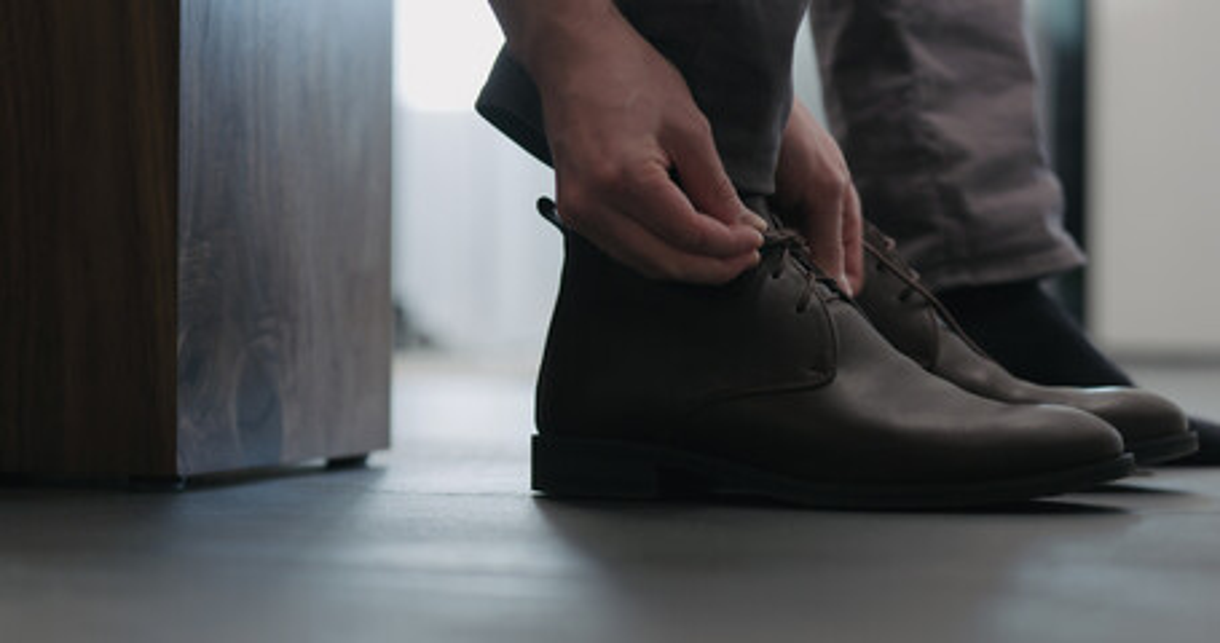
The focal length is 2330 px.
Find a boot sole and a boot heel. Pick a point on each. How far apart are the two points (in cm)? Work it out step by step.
Boot sole: at (736, 478), depth ≈ 116.6 cm
Boot heel: at (593, 470), depth ≈ 119.6 cm
Gap across the image ≈ 7.1 cm
Depth gap = 119.6 − 116.6 = 3.0 cm
Total distance = √(gap across the image² + depth gap²) = √(7.1² + 3.0²) = 7.7 cm
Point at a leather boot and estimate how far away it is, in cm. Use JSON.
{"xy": [776, 397], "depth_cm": 115.5}
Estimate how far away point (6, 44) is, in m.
1.285
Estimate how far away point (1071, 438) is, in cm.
110.8
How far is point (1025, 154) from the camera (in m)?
1.503
